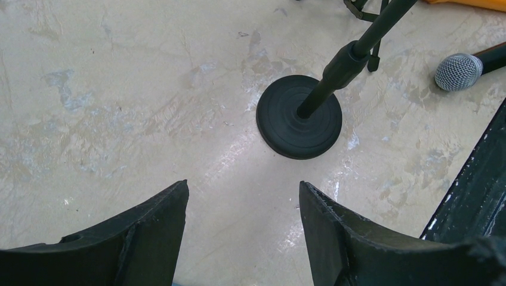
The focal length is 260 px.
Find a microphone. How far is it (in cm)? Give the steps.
Position in the image: (460, 68)
Opposite edges: (468, 54), (475, 82)
Span in pixels = sqrt((475 - 468)^2 + (82 - 54)^2) = 29 px
Physical span: about 3.8 cm
Distance from the camera = focal length * physical span / span in pixels = 260 * 3.8 / 29 = 34.1 cm
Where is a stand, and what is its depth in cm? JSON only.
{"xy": [299, 115], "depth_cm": 31.3}
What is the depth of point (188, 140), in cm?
30.5
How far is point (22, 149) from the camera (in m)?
0.28
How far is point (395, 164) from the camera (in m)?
0.34
